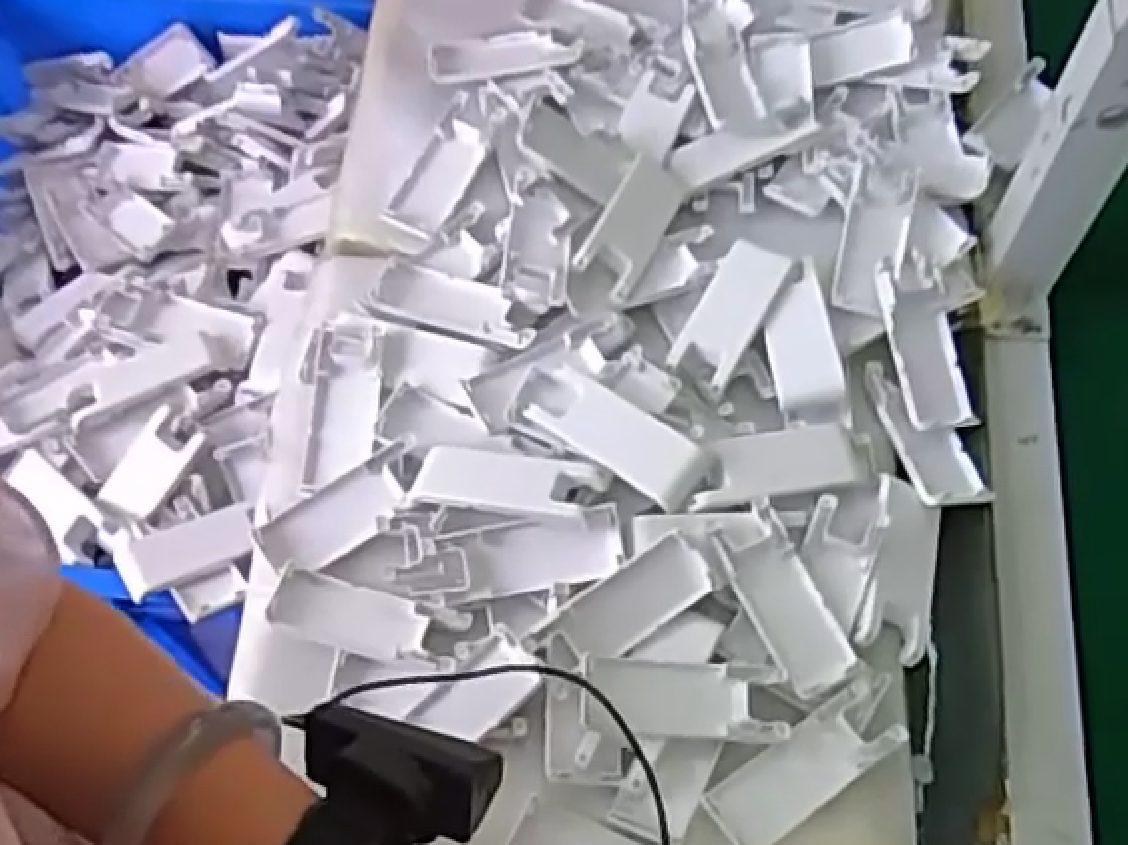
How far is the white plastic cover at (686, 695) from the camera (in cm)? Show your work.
Opposite edges: (586, 676), (751, 684)
Physical size ≈ 8.3 cm
Size in pixels = √((751 - 586)² + (684 - 676)²) = 165 px
Focal length ≈ 1120 px
Distance = focal length × physical size / size in pixels = 1120 × 8.3 / 165 = 56.3 cm
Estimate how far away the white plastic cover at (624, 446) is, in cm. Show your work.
Opposite edges: (533, 385), (698, 485)
Physical size ≈ 10.4 cm
Size in pixels = √((698 - 533)² + (485 - 385)²) = 193 px
Distance = focal length × physical size / size in pixels = 1120 × 10.4 / 193 = 60.4 cm
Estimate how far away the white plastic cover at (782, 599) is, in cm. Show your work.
Opposite edges: (725, 524), (823, 698)
Physical size ≈ 10.3 cm
Size in pixels = √((823 - 725)² + (698 - 524)²) = 200 px
Distance = focal length × physical size / size in pixels = 1120 × 10.3 / 200 = 57.7 cm
